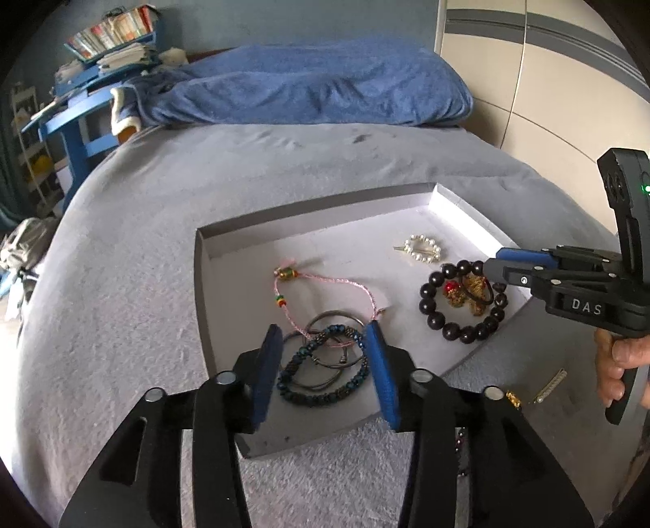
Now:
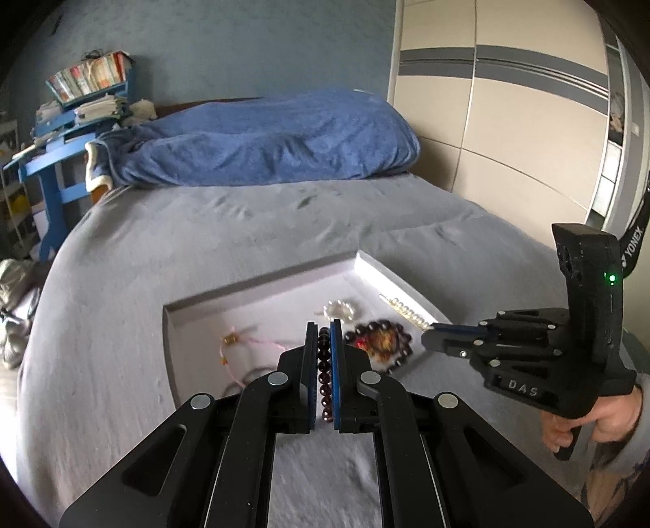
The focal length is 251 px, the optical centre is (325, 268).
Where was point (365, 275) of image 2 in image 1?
[443, 213]
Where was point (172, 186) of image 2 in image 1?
[208, 124]
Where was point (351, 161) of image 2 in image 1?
[403, 107]
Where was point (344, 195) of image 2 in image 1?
[400, 138]
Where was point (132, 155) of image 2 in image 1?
[163, 96]
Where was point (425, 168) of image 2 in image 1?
[474, 126]
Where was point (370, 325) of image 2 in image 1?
[461, 265]
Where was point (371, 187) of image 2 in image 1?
[425, 134]
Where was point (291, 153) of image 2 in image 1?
[339, 93]
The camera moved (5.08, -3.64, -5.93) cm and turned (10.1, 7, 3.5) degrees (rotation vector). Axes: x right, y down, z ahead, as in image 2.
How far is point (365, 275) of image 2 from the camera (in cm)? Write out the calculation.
Same point in image 1: (443, 213)
Lens distortion: too large to triangulate
Depth by eye ≈ 37.8 cm
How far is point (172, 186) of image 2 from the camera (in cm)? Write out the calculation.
Same point in image 1: (208, 124)
Lens distortion: too large to triangulate
Depth by eye ≈ 72.7 cm
